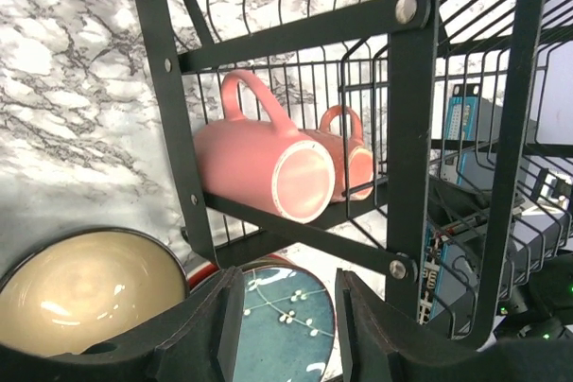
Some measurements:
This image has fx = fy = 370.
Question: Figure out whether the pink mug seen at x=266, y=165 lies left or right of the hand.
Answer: Left

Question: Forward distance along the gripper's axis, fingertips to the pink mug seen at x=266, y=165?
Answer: Approx. 10.7 cm

